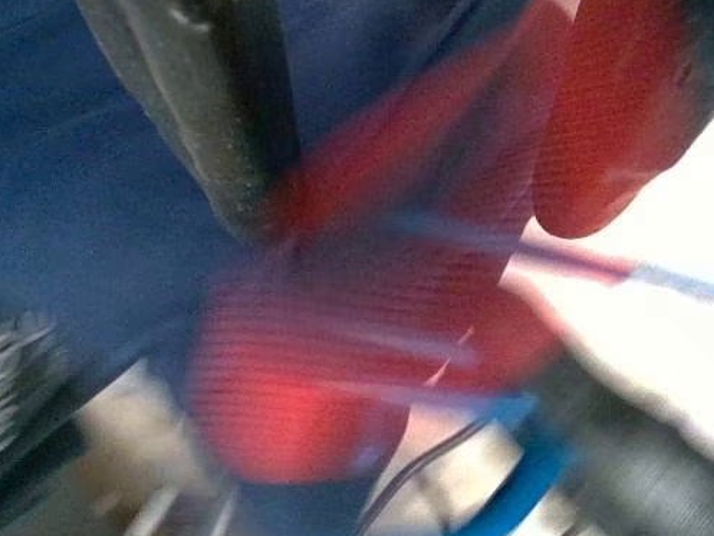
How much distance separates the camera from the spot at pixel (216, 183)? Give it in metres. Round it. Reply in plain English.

In this image, the depth of the spot at pixel (216, 183) is roughly 0.07 m.

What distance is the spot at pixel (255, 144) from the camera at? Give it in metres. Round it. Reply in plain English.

The z-distance from the camera to the spot at pixel (255, 144) is 0.07 m.

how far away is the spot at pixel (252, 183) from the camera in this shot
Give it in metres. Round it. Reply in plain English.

The distance between the lens and the spot at pixel (252, 183) is 0.08 m.

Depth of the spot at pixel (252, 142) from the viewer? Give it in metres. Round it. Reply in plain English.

The spot at pixel (252, 142) is at a depth of 0.07 m.

